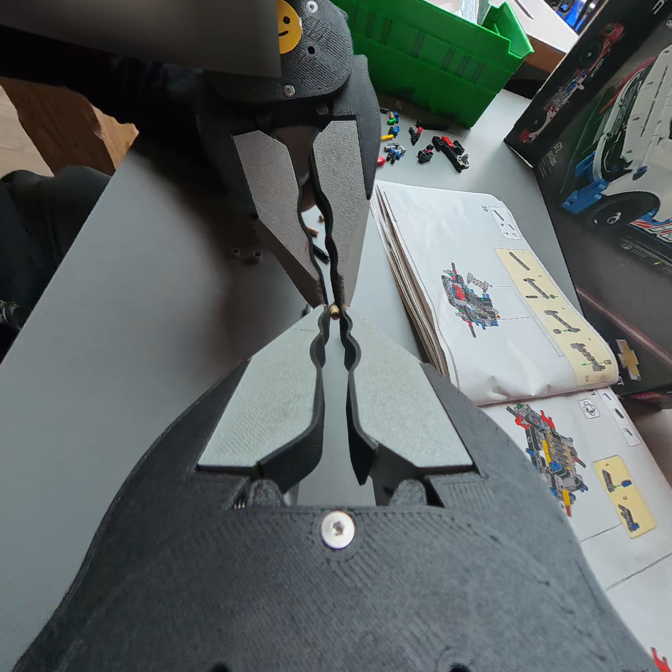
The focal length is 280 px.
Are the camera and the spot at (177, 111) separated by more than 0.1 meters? Yes
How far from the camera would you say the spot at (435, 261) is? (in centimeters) That's 28.5 centimeters.
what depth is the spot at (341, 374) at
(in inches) Roughly 8.3 inches.
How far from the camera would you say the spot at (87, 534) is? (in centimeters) Depth: 13.8 centimeters.
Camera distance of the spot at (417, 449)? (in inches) 2.7 inches.
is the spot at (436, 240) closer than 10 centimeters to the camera No
